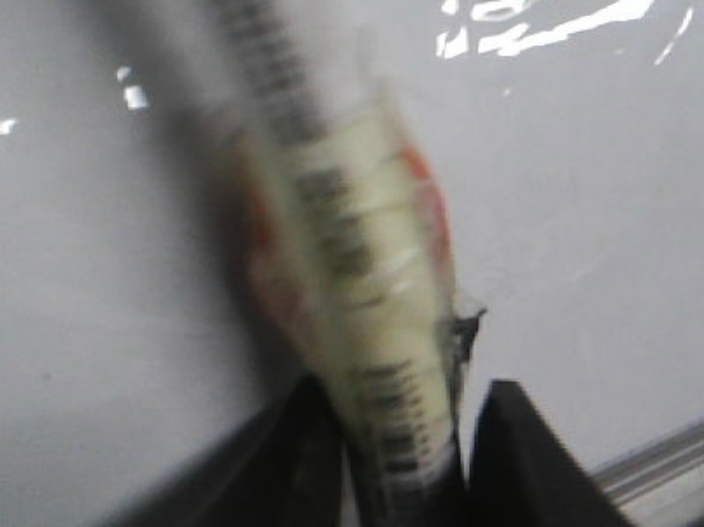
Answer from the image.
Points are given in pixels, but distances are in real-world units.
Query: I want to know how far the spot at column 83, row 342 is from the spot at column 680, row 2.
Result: Approx. 105 mm
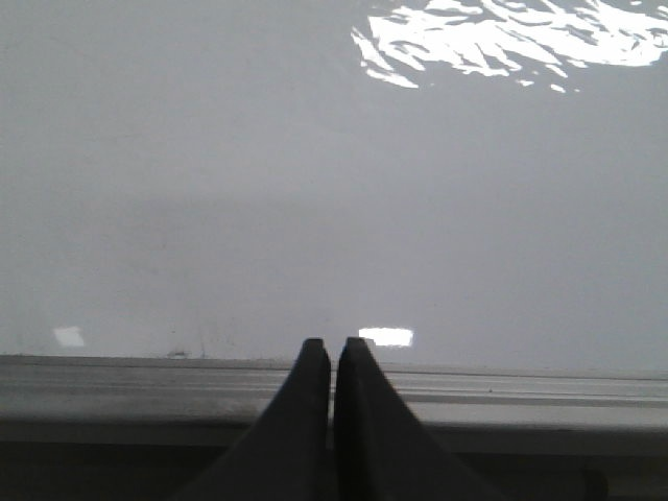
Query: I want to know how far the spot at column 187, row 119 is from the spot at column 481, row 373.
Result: Approx. 125 mm
